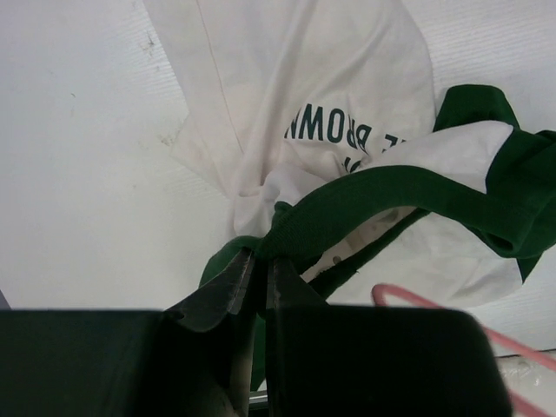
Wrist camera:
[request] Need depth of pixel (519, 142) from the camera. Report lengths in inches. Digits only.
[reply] 9.5
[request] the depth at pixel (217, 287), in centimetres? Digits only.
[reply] 9.5
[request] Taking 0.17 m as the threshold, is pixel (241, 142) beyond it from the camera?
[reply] yes
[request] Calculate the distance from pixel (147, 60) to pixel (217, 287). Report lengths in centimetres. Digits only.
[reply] 29.1
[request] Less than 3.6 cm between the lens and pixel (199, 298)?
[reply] no
